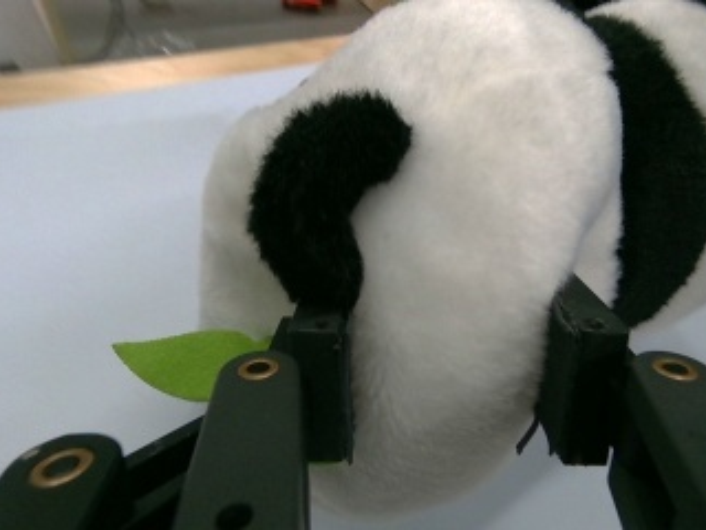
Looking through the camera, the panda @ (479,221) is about ten centimetres away.
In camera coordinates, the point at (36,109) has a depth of twenty-eight centimetres.
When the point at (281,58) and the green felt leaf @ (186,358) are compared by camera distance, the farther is the point at (281,58).
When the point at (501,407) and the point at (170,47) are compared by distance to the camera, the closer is the point at (501,407).
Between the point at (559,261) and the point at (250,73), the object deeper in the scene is the point at (250,73).
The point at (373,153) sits nine centimetres from the camera.
